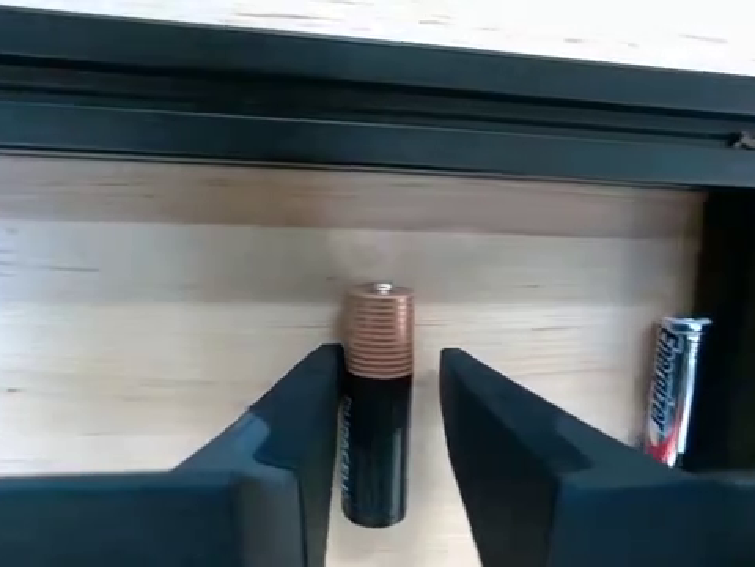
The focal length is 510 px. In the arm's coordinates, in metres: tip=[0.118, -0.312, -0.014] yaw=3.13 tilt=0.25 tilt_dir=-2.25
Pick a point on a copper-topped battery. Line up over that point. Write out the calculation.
Copper-topped battery: pixel (379, 301)
Where the gripper would land: (401, 372)
Gap right in the image ≈ -0.006 m
Gap up in the image ≈ 0.018 m
Image right, in the arm's axes = (cos(yaw), sin(yaw)) = (cos(3.13), sin(3.13)) = (-1.000, 0.012)
Image up, in the arm's axes = (-sin(yaw), cos(yaw)) = (-0.012, -1.000)
Move = gap right · image right + gap up · image up = -0.006 · (-1.000, 0.012) + 0.018 · (-0.012, -1.000) = (0.006, -0.018) m
Target = tip + move = (0.118, -0.312) + (0.006, -0.018) = (0.124, -0.330) m
Length of the move = √(0.006² + (-0.018)²) = 0.019 m
Lined up to begin with (within 0.02 m)? 0.019 < 0.02, so yes
